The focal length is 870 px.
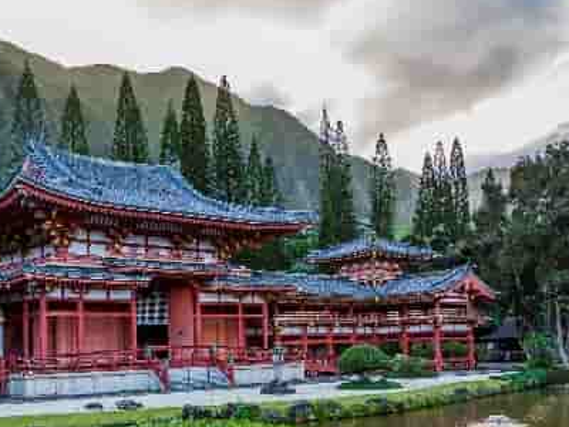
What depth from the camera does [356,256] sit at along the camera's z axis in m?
44.2

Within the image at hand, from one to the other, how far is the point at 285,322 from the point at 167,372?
33.7 feet

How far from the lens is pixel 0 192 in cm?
2820

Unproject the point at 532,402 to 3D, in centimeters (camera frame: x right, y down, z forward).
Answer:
(794, 600, 2845)

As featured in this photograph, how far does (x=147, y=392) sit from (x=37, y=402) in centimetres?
398

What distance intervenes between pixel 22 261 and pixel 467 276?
793 inches

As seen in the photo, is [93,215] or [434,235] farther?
[434,235]

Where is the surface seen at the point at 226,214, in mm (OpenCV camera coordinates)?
(-2152, 8, 32291)

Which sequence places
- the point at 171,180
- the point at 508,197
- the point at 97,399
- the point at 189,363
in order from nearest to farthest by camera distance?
the point at 97,399 → the point at 189,363 → the point at 171,180 → the point at 508,197

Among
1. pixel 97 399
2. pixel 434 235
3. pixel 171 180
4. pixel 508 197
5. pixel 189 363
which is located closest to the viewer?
pixel 97 399

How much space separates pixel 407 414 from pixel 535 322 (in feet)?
78.9

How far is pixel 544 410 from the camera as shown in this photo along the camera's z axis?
25.4m

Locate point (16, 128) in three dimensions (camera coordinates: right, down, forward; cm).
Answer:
(-1982, -626, 6337)

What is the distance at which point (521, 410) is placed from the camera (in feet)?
84.4

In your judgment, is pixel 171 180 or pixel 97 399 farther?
pixel 171 180

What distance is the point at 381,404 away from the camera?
24876 millimetres

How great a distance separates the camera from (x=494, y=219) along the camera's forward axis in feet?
161

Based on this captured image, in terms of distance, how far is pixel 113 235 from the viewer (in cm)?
2990

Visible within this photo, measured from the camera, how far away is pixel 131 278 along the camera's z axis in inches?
1140

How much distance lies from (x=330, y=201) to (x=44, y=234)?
110 feet

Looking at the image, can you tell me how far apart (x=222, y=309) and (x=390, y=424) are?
12.7 meters

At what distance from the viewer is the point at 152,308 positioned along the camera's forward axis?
33.1m
